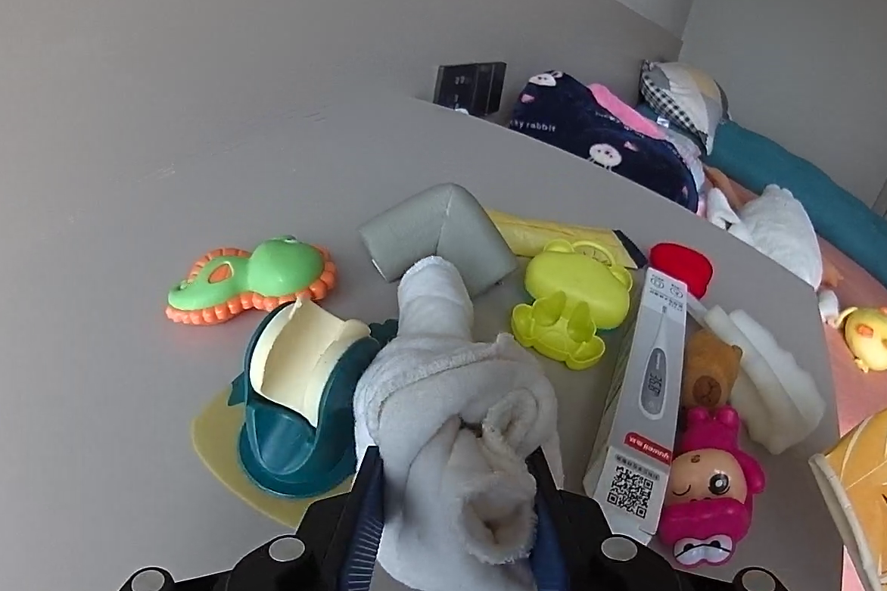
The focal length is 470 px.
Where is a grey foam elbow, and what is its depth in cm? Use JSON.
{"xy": [439, 229], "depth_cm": 22.4}
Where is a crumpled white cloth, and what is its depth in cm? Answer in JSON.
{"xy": [453, 420], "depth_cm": 11.0}
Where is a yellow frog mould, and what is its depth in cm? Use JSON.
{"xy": [566, 336], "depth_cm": 21.5}
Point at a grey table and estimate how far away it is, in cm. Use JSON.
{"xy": [74, 344], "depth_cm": 16.7}
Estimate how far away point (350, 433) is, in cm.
14.7
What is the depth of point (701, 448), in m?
0.158
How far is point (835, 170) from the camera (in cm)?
200.9
